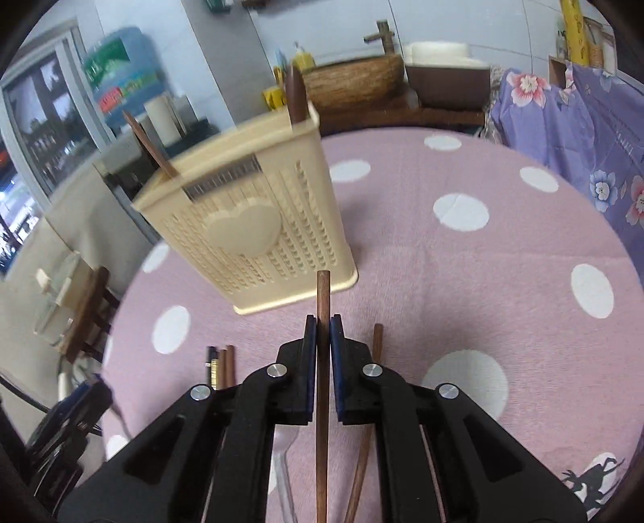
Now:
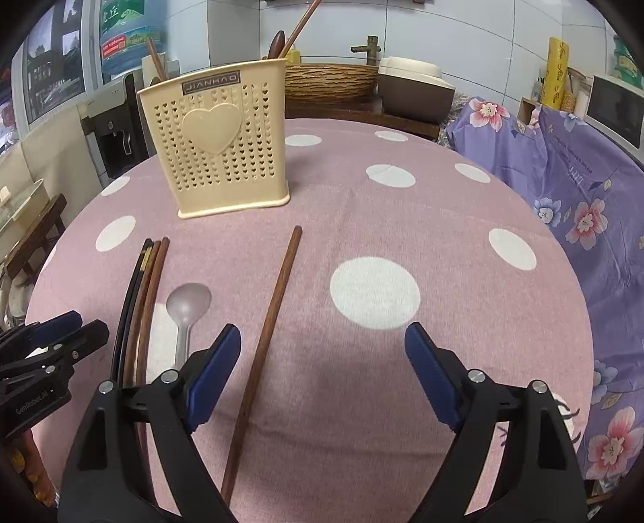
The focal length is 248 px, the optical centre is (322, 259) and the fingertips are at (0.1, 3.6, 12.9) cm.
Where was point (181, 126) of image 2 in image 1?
[205, 236]
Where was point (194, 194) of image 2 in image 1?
[247, 293]
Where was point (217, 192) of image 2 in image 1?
[273, 288]
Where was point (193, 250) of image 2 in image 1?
[265, 361]
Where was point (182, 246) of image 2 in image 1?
[251, 354]
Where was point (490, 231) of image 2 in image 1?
[571, 272]
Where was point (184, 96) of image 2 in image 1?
[194, 202]
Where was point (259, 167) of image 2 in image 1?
[317, 258]
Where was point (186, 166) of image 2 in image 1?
[229, 271]
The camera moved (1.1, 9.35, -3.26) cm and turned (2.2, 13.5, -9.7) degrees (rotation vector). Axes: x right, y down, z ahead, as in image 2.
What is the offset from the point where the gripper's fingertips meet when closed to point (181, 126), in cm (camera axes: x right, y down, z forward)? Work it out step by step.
Match in image 1: (205, 236)
Lens distortion: too large to triangulate
Depth ≈ 17.5 cm
Right of the camera ≈ -12.9 cm
Down from the camera ≈ -12.2 cm
Offset = (right, down, depth) - fingertips = (-12.9, -12.2, 17.5) - (0.1, 3.6, 12.9) = (-13.0, -15.8, 4.6) cm
Between the fingers? no
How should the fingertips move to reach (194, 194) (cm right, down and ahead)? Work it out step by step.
Match in image 1: (247, 293)
Lens distortion: too large to triangulate
Depth ≈ 23.4 cm
Right of the camera ≈ -13.8 cm
Down from the camera ≈ -7.0 cm
Offset = (right, down, depth) - fingertips = (-13.8, -7.0, 23.4) - (0.1, 3.6, 12.9) = (-13.9, -10.6, 10.5) cm
Between the fingers? no
